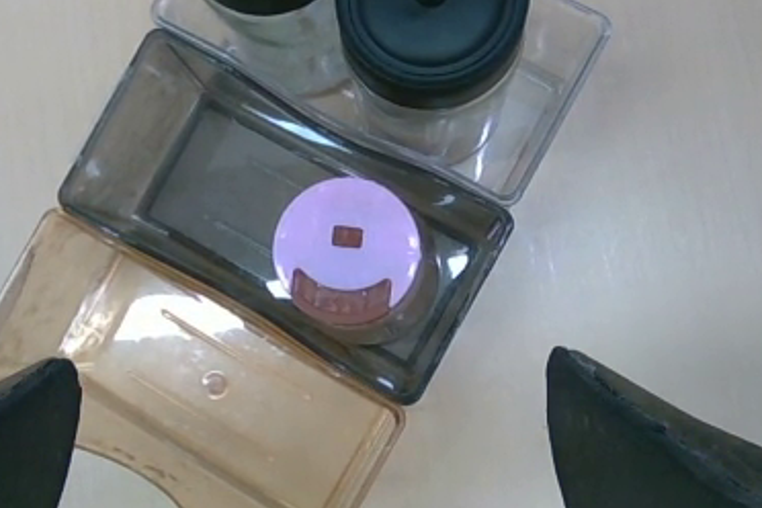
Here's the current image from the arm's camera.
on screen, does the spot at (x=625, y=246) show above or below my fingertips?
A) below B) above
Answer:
B
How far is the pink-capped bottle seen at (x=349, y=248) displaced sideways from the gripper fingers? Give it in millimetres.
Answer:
right 9 mm
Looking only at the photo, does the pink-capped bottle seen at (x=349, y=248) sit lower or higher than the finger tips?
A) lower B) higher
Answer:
B
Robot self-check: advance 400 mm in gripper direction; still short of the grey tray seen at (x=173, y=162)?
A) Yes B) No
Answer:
B
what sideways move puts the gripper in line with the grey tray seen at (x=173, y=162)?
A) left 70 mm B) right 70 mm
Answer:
A
